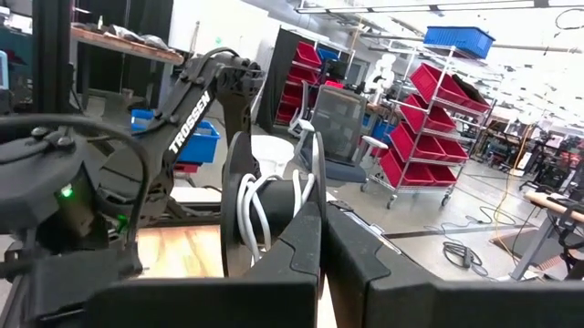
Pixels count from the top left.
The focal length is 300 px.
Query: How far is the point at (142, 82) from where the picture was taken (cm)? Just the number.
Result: 299.5
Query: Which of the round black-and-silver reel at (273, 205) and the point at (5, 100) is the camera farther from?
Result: point at (5, 100)
